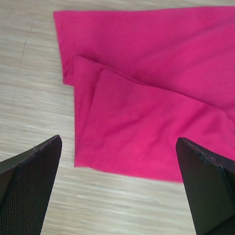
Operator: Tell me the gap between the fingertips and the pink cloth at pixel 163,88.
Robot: It's 0.136 m.
